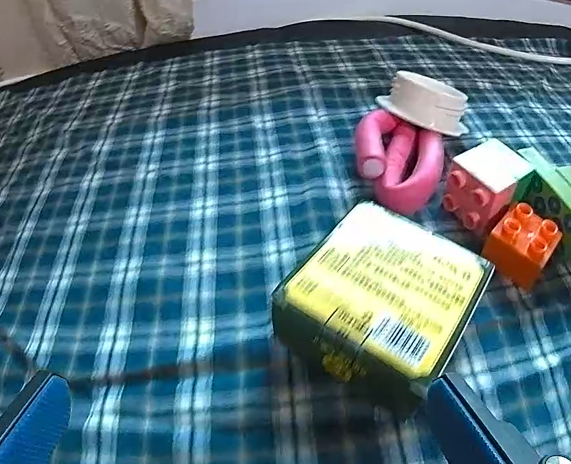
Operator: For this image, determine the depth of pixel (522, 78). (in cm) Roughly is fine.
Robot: 33 centimetres
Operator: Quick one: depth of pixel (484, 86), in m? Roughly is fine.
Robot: 0.32 metres
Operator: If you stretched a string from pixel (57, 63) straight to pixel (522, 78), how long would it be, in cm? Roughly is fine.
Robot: 47 centimetres
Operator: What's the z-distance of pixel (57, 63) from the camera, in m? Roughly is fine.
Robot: 0.38 metres
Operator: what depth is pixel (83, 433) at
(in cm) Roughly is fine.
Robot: 14 centimetres
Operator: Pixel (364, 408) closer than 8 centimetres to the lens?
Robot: no
